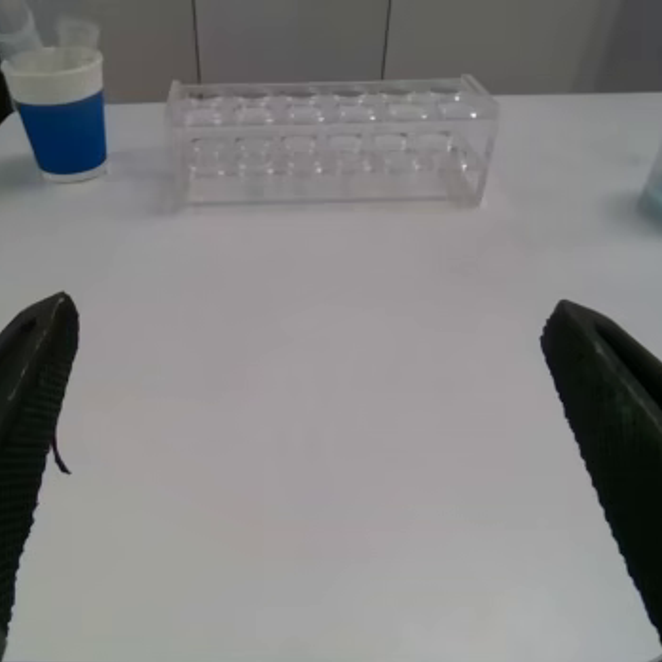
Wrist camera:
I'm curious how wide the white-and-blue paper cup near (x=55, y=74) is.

0.063 m

